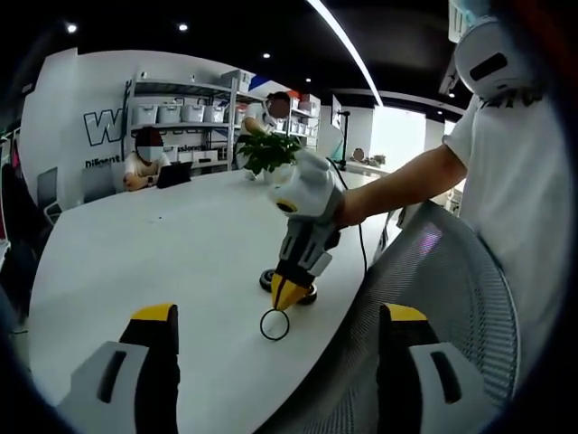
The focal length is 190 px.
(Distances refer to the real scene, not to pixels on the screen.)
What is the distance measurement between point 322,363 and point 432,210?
1.007ft

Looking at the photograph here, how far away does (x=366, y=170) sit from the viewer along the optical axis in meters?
3.42

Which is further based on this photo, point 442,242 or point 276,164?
point 276,164

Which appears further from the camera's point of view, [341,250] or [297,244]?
[341,250]

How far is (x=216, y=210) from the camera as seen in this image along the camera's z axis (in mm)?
634

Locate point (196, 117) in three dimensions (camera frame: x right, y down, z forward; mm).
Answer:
(-1114, -1290, 1961)

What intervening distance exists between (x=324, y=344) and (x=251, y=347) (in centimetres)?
9.6

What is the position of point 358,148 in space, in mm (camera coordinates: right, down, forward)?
(2072, -1995, 4815)

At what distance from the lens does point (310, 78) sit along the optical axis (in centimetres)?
395.4

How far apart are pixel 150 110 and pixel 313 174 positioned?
2.28 metres

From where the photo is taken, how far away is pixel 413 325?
70mm

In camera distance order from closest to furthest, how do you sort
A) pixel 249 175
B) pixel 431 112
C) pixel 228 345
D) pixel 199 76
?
pixel 228 345
pixel 249 175
pixel 199 76
pixel 431 112

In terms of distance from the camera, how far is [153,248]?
374 millimetres

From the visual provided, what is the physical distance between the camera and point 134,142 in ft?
5.84

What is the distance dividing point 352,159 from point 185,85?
4.21 metres

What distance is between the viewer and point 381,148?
4.86 meters

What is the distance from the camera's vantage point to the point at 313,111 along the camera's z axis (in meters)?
4.39

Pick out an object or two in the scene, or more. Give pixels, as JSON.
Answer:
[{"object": "grey mesh chair", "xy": [434, 271]}]
